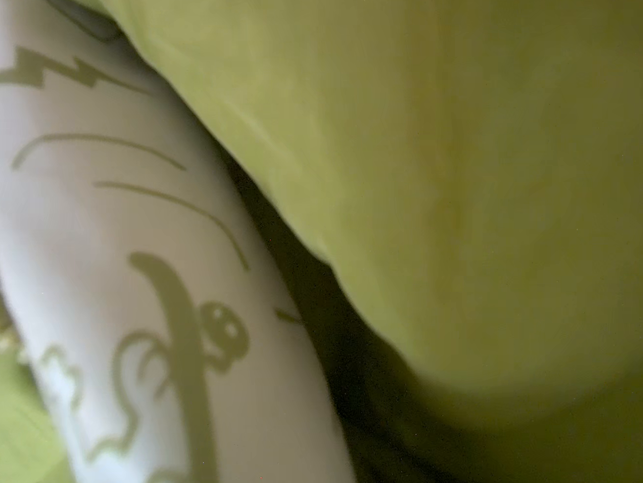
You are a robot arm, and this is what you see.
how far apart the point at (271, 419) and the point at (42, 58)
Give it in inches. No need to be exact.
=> 3 inches
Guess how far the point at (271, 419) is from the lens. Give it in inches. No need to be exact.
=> 3 inches
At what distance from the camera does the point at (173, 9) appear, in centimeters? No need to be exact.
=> 6 centimeters
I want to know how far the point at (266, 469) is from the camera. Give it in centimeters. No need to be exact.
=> 6 centimeters
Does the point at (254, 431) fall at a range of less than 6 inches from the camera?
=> yes
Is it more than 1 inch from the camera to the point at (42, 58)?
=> yes
